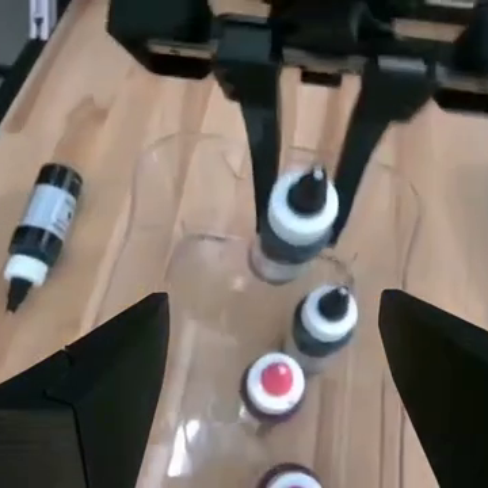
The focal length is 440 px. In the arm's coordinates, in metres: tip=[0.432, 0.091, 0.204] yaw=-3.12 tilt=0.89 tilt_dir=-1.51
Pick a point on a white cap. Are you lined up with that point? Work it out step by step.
White cap: at (274, 378)
Where the gripper would land if lowered straight down: (275, 399)
Error right in the image ≈ -0.001 m
Error up in the image ≈ 0.009 m
Image right, in the arm's axes = (cos(yaw), sin(yaw)) = (cos(-3.12), sin(-3.12)) = (-1.000, -0.022)
Image up, in the arm's axes = (-sin(yaw), cos(yaw)) = (0.022, -1.000)
Move = error right · image right + error up · image up = -0.001 · (-1.000, -0.022) + 0.009 · (0.022, -1.000) = (0.001, -0.009) m
Goal = tip + move = (0.432, 0.091) + (0.001, -0.009) = (0.433, 0.082) m
Distance to move = √(0.001² + (-0.009)²) = 0.009 m
Lined up (within 0.02 m)? 0.009 < 0.02, so yes
